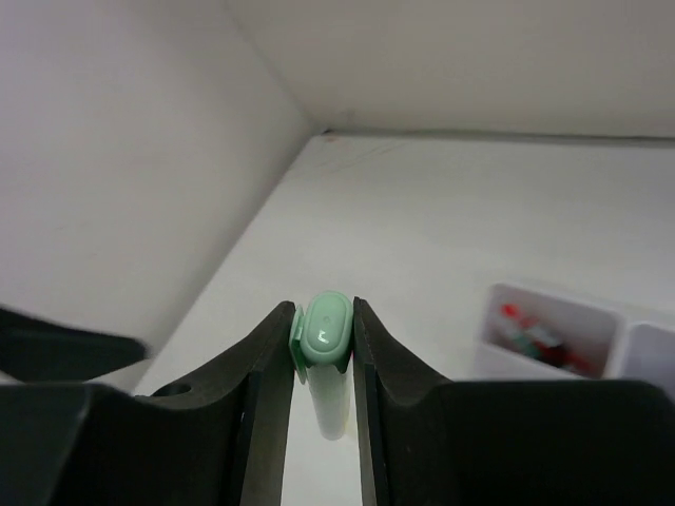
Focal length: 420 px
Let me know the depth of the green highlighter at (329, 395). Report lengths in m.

It's about 0.147 metres away.

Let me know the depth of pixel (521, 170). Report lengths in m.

It's about 0.549 metres away.

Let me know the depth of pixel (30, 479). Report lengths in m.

It's about 0.030 metres away.

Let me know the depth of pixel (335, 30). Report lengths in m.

It's about 0.620 metres away.

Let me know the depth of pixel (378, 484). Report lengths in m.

It's about 0.068 metres away.

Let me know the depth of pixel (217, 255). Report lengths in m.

It's about 0.787 metres away.

